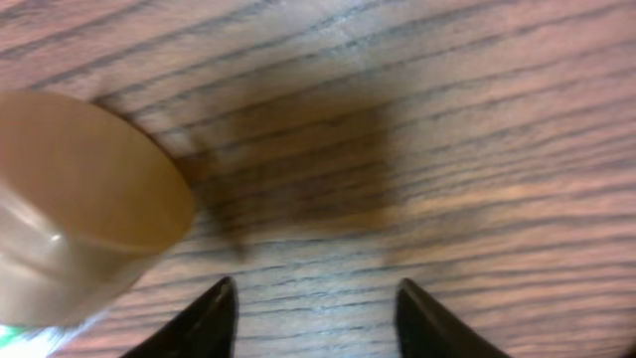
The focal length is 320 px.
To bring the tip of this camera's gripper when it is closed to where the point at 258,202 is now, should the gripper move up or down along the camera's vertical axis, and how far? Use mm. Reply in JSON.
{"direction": "up", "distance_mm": 27}

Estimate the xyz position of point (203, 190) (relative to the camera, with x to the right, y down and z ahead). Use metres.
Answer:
(-0.035, 0.004, 0.101)

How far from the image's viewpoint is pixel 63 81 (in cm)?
9.3

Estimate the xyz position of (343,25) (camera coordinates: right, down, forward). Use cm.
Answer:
(0.8, -4.2, 8.9)

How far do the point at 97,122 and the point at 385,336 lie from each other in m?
0.112

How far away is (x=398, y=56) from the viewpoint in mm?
91

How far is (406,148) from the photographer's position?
9.8 centimetres

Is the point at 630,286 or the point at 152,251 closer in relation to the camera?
the point at 152,251

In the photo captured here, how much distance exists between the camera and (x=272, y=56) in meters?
0.091

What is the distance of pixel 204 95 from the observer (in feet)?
0.307

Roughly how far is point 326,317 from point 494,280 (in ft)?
0.193

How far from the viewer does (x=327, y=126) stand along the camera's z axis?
0.096 m

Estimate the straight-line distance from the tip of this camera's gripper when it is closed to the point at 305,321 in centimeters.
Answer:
2.5

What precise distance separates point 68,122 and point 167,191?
0.027 metres

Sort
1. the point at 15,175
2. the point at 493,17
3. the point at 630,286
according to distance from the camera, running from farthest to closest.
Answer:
the point at 630,286, the point at 493,17, the point at 15,175

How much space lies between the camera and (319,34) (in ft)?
0.293

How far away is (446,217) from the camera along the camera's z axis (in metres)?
0.103

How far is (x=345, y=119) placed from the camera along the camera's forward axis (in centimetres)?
9.5

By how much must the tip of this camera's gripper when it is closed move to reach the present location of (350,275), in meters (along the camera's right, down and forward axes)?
(0.012, -0.002, 0.014)

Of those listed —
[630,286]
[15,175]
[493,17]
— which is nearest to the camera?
[15,175]

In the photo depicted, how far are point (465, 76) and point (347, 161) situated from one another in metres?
0.042

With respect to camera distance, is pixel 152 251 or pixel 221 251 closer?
pixel 152 251

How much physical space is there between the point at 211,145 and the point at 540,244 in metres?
0.111

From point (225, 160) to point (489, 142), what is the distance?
8.0 centimetres

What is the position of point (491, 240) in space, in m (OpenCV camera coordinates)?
(0.058, 0.021, 0.105)

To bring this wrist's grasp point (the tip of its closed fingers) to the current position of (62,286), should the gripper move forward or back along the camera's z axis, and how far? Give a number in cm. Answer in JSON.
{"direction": "back", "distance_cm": 3.3}

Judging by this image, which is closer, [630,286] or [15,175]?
[15,175]
